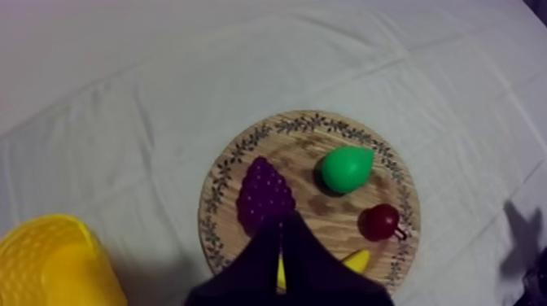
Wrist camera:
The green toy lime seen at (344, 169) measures 2.7 inches across.
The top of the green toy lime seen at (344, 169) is 2.5 inches above the table.
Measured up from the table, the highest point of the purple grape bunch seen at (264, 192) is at 0.7 inches.
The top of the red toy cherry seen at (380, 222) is 1.8 inches above the table.
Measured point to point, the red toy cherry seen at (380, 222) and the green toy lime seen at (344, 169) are 3.6 inches apart.
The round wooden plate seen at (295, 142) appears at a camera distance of 18.9 inches.
